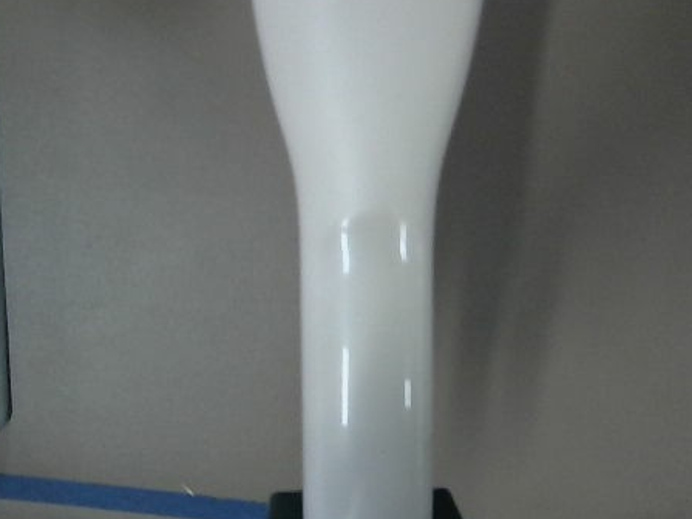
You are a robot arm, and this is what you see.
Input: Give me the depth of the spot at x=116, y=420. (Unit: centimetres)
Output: 23.1 centimetres
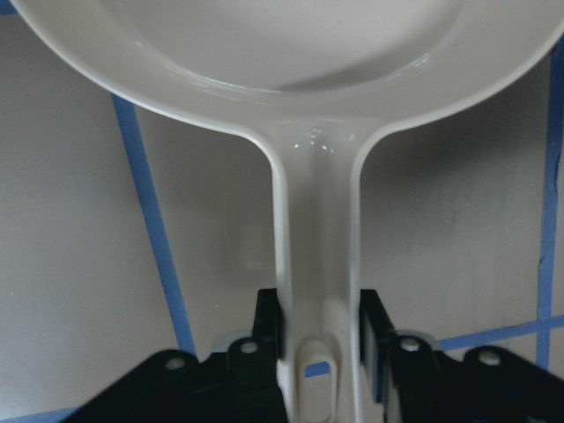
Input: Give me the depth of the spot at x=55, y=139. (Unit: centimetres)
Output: 21.9 centimetres
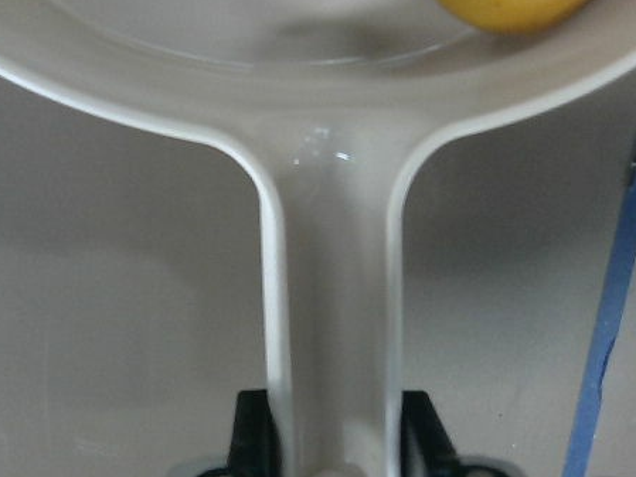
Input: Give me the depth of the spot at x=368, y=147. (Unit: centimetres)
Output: 14.5 centimetres
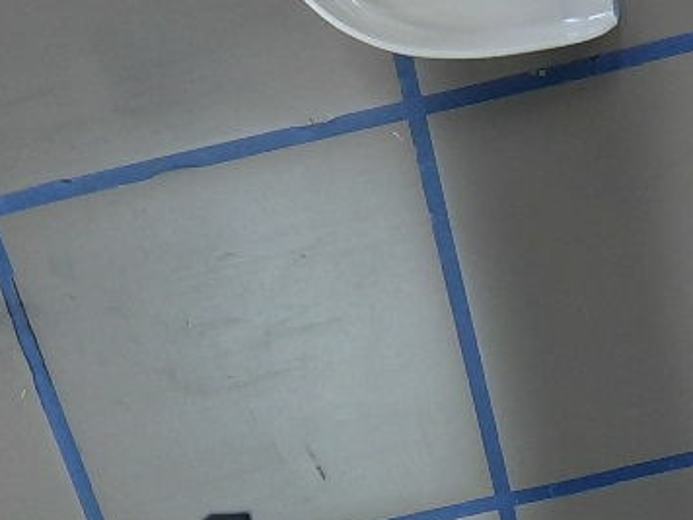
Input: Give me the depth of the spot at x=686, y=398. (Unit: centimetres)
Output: 50.5 centimetres
